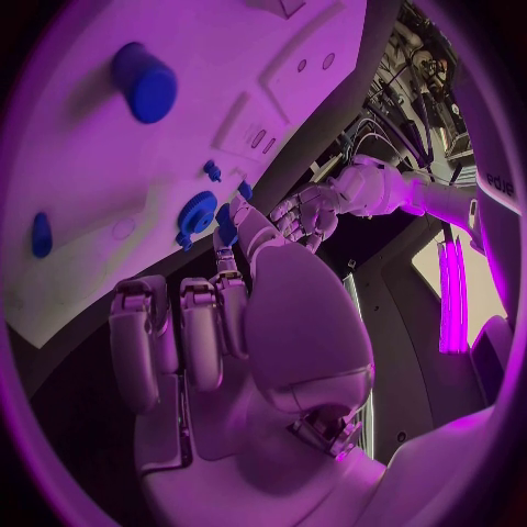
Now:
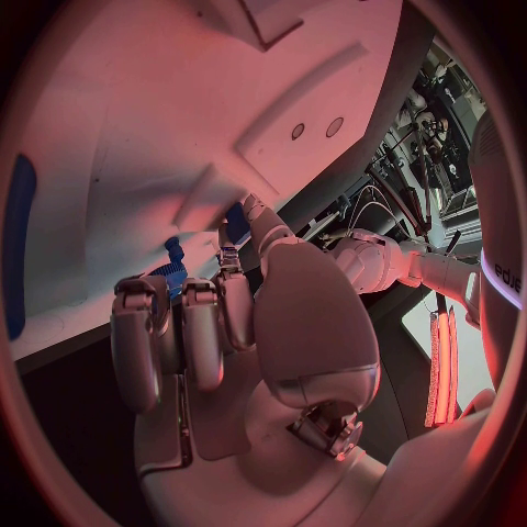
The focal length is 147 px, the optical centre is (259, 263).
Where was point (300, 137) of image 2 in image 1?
[303, 70]
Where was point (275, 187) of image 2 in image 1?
[286, 114]
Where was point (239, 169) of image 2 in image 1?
[262, 97]
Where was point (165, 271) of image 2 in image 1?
[201, 198]
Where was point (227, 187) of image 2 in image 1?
[254, 111]
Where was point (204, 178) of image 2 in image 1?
[239, 103]
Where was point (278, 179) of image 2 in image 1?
[288, 107]
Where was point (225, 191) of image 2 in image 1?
[253, 114]
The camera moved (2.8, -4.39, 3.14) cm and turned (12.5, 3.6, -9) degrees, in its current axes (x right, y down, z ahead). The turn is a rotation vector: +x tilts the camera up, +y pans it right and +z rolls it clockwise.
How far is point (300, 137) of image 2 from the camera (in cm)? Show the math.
Same point in image 1: (303, 70)
Lens distortion: too large to triangulate
Depth ~ 10.0 cm
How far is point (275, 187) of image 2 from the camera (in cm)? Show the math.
Same point in image 1: (286, 114)
Lens distortion: too large to triangulate
Depth ~ 14.9 cm
